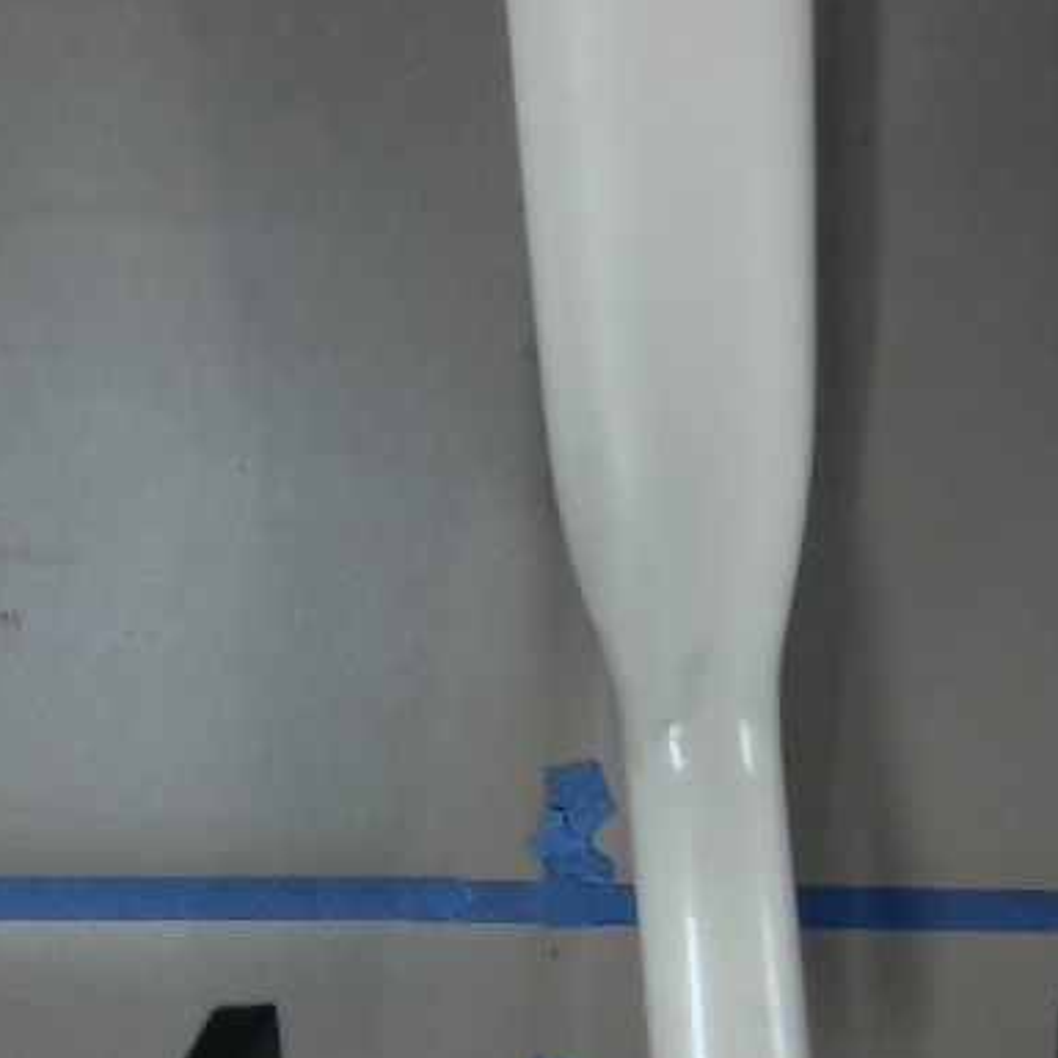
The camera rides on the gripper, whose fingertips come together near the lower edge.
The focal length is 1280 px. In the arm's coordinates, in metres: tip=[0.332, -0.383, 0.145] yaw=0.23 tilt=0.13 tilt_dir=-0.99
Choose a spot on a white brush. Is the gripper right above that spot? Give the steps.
White brush: pixel (659, 15)
Going straight down, the gripper lands at: (601, 740)
Offset right in the picture ≈ 0.007 m
Offset up in the picture ≈ 0.125 m
Picture right, in the arm's axes = (cos(yaw), sin(yaw)) = (cos(0.23), sin(0.23)) = (0.974, 0.228)
Picture up, in the arm's axes = (-sin(yaw), cos(yaw)) = (-0.228, 0.974)
Move = offset right · picture right + offset up · picture up = 0.007 · (0.974, 0.228) + 0.125 · (-0.228, 0.974) = (-0.022, 0.123) m
New position = tip + move = (0.332, -0.383) + (-0.022, 0.123) = (0.310, -0.260) m
Length of the move = √((-0.022)² + 0.123²) = 0.125 m
Lined up (within 0.02 m)? 0.125 ≥ 0.02, so no
